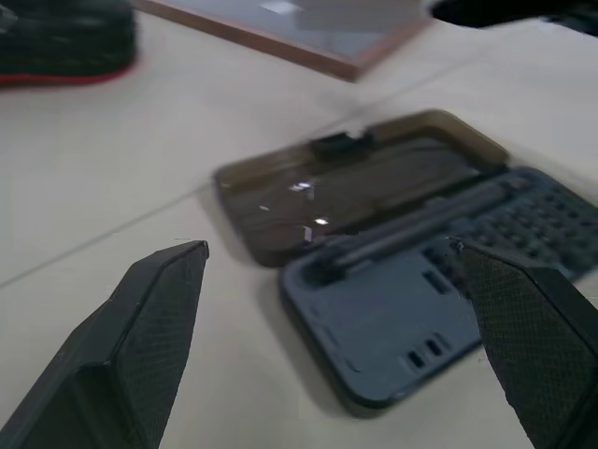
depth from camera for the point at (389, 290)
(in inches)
I'd estimate 7 inches.

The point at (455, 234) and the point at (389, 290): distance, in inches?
Looks like 2 inches.

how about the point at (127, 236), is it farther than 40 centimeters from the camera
No

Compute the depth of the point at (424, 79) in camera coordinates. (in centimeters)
Somewhere near 37 centimeters.

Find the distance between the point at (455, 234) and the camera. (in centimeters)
Looks like 21 centimeters.

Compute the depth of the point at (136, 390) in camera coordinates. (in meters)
Its depth is about 0.06 meters.

